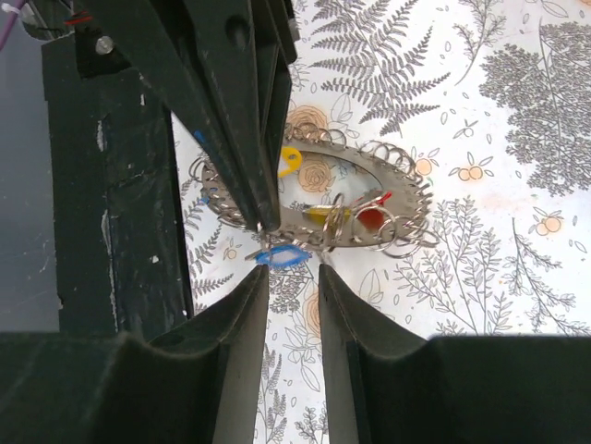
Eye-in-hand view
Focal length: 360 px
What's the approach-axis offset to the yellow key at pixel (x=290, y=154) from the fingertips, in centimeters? Around 14.4 centimeters
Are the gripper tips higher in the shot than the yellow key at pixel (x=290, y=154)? No
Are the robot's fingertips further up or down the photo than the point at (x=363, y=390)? Up
